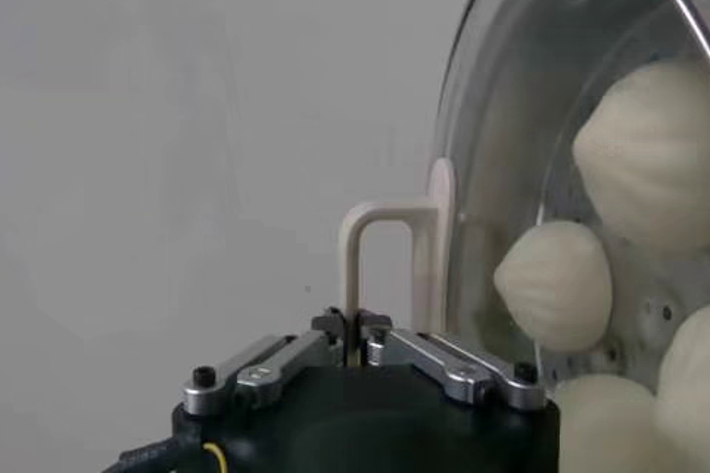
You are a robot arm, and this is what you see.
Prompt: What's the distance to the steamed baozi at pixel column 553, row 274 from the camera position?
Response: That's 10.4 in.

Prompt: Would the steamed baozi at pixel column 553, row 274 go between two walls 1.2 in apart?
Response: No.

